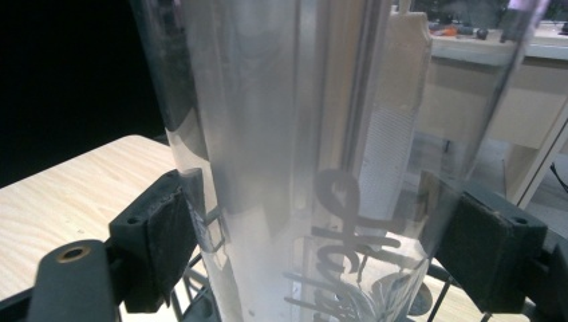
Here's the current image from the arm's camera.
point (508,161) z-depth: 161.2 cm
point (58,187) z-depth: 43.5 cm
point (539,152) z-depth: 121.5 cm
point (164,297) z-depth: 7.0 cm
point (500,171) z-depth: 165.6 cm
